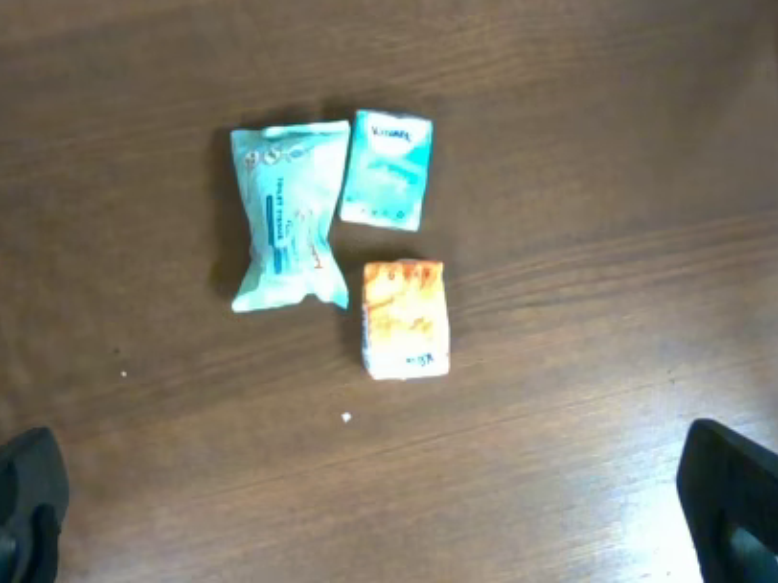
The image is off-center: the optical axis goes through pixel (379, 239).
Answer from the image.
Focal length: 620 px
[request] Determine where the teal pouch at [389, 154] lies with respect to the gripper's fingertips, reporting x, y, z in centimetres with camera axes x right, y up, z backward.
[reply] (0.8, 8.9, -31.6)
[request] where's the pale green packet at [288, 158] relative to the fingertips? xyz in centimetres, axes x right, y up, z backward
[reply] (-5.6, 8.5, -30.0)
